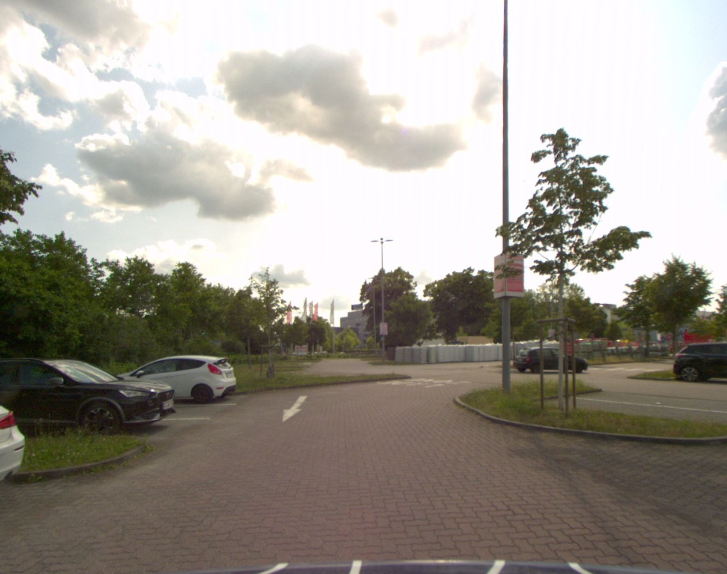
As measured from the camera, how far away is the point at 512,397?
10.1m

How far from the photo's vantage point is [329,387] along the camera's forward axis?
16.9 m

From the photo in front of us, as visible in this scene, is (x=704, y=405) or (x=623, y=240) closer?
(x=623, y=240)

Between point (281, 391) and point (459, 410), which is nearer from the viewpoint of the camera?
point (459, 410)

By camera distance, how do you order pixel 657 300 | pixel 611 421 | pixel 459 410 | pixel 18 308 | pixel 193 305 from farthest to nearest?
pixel 193 305
pixel 657 300
pixel 18 308
pixel 459 410
pixel 611 421

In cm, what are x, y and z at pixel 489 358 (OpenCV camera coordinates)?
(1390, 793, 4589)

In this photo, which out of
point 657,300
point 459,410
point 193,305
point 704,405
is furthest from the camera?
point 193,305

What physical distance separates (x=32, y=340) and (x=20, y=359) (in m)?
0.88

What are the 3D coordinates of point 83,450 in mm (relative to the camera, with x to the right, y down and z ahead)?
(-4484, 2613, 6349)

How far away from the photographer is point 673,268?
796 inches

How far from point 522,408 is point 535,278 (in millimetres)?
3100

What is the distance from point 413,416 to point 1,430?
767 centimetres

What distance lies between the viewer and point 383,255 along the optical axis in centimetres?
4414

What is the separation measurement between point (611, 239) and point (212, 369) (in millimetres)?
10755

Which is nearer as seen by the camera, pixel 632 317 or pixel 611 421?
pixel 611 421

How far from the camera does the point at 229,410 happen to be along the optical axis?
11.5 metres

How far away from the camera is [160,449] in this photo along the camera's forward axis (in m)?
7.01

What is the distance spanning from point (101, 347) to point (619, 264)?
23443mm

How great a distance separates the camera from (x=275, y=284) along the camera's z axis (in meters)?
18.3

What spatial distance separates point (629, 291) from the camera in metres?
41.7

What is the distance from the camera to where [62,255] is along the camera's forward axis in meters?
30.3

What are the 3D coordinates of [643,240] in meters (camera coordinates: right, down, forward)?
(5.18, -0.81, 8.11)

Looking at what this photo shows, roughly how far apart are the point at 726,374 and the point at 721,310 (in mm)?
12476
